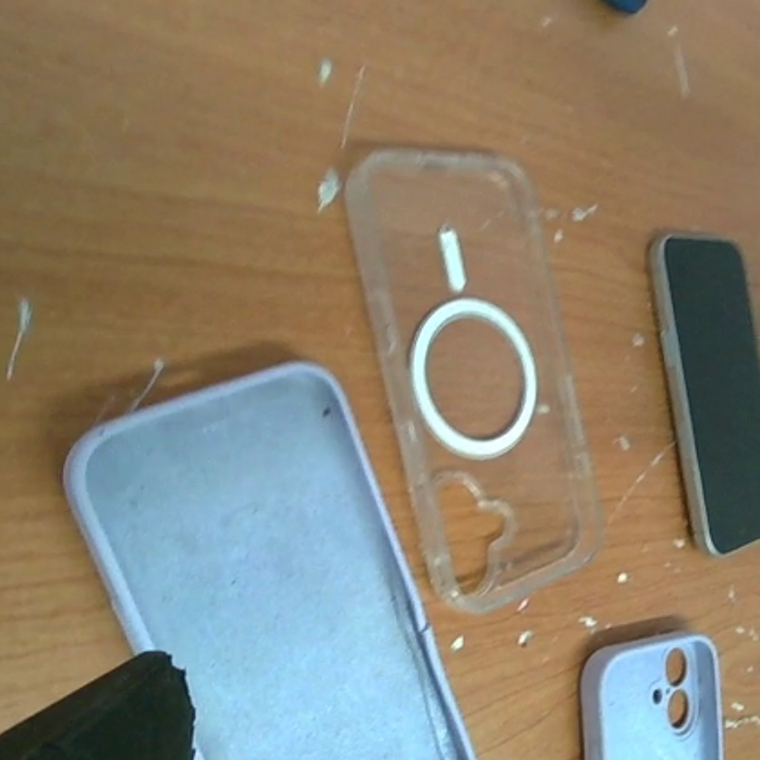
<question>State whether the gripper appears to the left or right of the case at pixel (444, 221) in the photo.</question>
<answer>right</answer>
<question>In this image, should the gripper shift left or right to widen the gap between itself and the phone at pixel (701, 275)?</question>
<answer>left</answer>
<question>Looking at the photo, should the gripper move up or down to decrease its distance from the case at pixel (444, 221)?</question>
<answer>up</answer>
